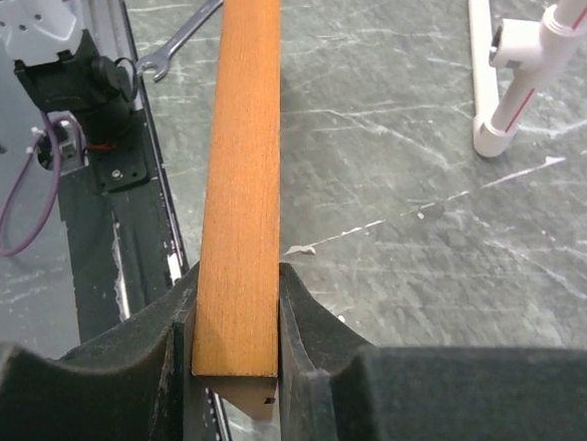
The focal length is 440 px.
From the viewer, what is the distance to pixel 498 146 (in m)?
0.477

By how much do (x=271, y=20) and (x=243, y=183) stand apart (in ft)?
0.217

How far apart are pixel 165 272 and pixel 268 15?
0.361 metres

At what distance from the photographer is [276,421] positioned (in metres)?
0.396

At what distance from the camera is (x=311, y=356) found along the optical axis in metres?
0.073

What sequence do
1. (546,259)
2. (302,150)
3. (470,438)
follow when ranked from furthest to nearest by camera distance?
(302,150) → (546,259) → (470,438)

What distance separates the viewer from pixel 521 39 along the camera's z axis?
0.355 m

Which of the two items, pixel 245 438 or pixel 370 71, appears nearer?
pixel 245 438

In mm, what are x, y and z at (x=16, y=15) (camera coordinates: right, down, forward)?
(-249, -184, 368)

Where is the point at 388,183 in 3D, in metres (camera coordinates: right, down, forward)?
(0.106, -0.042, 0.498)

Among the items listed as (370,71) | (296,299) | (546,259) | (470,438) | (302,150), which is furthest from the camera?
(370,71)

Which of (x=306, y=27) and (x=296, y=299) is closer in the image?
(x=296, y=299)

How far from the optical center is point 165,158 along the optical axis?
0.532 m

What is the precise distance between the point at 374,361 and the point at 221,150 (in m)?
0.105

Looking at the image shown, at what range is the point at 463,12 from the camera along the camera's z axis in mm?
608

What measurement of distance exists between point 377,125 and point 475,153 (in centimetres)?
11.4

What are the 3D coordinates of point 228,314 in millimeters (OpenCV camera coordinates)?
(-17, 24, 110)

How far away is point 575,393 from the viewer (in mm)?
33

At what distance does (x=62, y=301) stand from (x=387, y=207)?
36.8 centimetres

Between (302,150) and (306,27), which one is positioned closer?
(302,150)

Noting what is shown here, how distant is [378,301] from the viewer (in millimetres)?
441

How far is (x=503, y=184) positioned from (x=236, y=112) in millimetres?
431

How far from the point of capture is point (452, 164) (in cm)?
50.5
